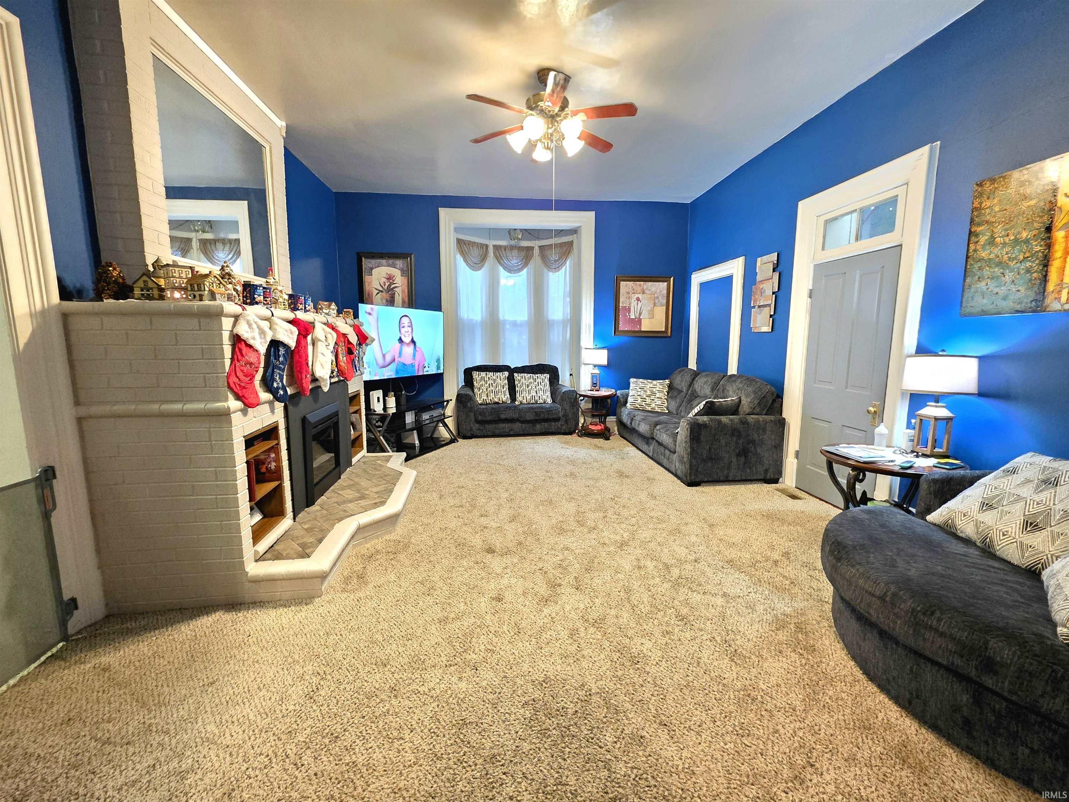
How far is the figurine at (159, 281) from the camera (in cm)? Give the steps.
Edge pixels: (132, 283), (187, 283)
Actual size ≈ 27.3 cm
Size in the image = 187 − 132 = 55 px
Focal length ≈ 400 px
Depth = focal length × actual size / size in the image = 400 × 27.3 / 55 = 198.5 cm
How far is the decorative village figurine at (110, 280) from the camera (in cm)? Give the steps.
Edge pixels: (110, 261), (110, 299)
Actual size ≈ 18.1 cm
Size in the image = 299 − 261 = 38 px
Depth = focal length × actual size / size in the image = 400 × 18.1 / 38 = 190.5 cm
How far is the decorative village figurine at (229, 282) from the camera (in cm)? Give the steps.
Edge pixels: (224, 261), (239, 304)
Actual size ≈ 24.2 cm
Size in the image = √((239 − 224)² + (304 − 261)²) = 46 px
Depth = focal length × actual size / size in the image = 400 × 24.2 / 46 = 210.4 cm
